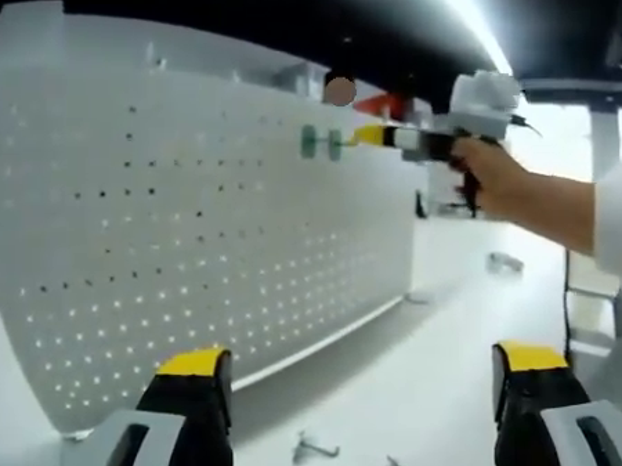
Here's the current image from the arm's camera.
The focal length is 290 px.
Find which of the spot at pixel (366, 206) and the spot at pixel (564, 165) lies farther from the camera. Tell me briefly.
The spot at pixel (564, 165) is farther.
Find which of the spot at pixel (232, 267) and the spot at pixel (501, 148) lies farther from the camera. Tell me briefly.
The spot at pixel (232, 267) is farther.
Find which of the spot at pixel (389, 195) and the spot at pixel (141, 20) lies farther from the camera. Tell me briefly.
The spot at pixel (141, 20) is farther.
